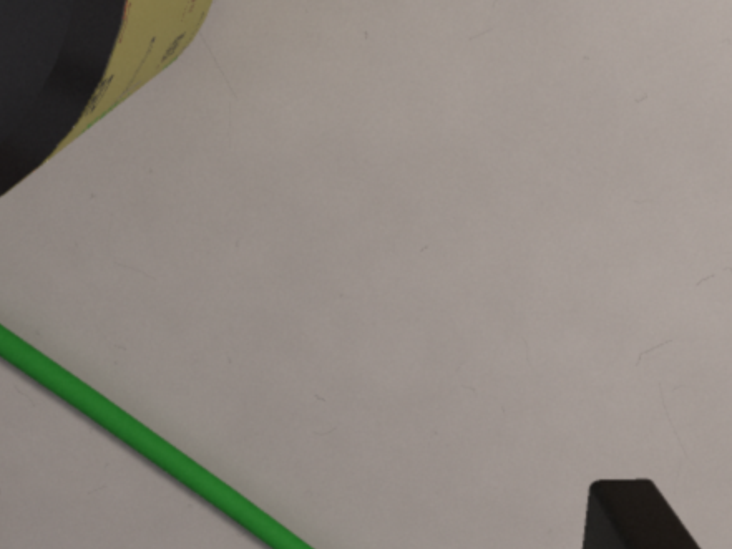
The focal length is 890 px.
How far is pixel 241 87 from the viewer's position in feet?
0.676

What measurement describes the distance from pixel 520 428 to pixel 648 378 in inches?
1.41

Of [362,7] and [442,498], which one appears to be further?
[442,498]

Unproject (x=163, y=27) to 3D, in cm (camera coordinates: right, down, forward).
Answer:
(-2.8, -3.5, 12.3)

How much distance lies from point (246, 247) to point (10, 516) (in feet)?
0.334

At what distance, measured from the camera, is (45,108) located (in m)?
0.087

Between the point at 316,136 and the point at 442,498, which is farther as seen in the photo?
the point at 442,498

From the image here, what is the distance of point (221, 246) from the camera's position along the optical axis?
0.716 feet

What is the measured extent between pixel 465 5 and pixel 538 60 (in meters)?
0.022

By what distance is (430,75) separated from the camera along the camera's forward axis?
209mm

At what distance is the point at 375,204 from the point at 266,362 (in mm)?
50

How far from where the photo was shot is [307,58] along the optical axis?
0.205 m

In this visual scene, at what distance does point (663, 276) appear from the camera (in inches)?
9.06

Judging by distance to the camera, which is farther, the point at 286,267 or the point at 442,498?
the point at 442,498

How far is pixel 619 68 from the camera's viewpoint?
21.2cm

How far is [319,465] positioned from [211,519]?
0.034 m

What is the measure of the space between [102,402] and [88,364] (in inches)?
0.41

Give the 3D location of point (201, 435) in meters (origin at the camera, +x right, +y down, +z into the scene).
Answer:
(-0.044, 0.043, 0.235)

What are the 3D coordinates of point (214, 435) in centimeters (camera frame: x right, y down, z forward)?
(-4.0, 4.3, 23.5)

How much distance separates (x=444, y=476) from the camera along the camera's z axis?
0.245 metres

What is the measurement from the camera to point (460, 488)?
0.246 metres
